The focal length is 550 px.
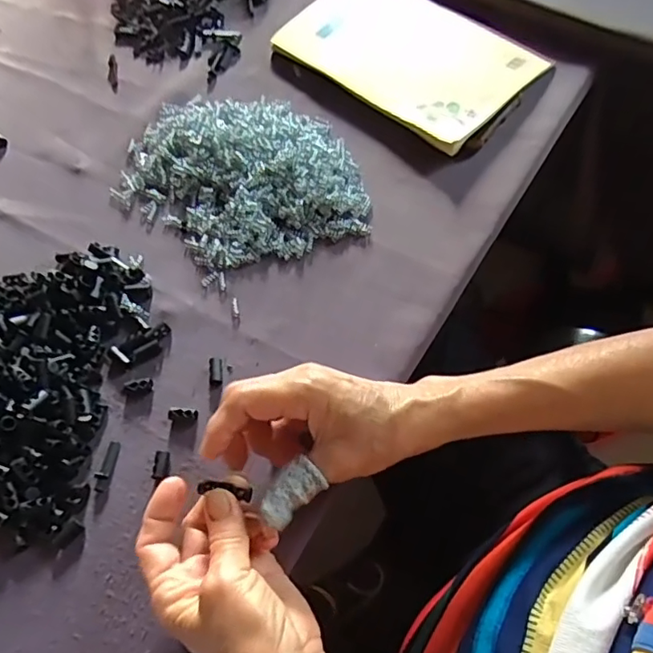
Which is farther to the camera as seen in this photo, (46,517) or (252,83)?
(252,83)

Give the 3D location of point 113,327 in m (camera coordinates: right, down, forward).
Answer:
(-0.151, 0.005, 0.408)

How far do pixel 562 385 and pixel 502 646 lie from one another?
151 millimetres

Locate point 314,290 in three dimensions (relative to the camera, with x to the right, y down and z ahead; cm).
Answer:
(-0.7, -2.2, 41.4)

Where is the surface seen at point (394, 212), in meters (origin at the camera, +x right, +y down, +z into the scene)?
(0.055, -0.085, 0.446)

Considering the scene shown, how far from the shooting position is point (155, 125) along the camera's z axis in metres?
0.51

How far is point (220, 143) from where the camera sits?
46.8cm

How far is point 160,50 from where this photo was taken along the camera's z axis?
22.30 inches

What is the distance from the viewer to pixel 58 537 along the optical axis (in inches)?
13.30

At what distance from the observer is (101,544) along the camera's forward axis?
1.103ft

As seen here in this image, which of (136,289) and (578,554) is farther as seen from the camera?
(136,289)

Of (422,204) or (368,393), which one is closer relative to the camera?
(368,393)

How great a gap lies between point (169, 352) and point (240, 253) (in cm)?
9.2

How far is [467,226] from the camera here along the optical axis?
1.407 ft

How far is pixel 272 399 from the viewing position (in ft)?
0.95

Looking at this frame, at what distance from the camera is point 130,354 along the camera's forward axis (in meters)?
0.40

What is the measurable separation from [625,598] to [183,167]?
433mm

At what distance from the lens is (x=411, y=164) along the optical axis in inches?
18.49

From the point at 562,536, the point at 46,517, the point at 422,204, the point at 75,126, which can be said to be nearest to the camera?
the point at 562,536

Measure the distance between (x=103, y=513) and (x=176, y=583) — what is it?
9.7 cm

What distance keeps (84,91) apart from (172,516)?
42.0 centimetres

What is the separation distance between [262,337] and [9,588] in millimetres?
224

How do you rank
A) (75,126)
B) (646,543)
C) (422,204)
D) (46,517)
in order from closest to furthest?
(646,543) < (46,517) < (422,204) < (75,126)
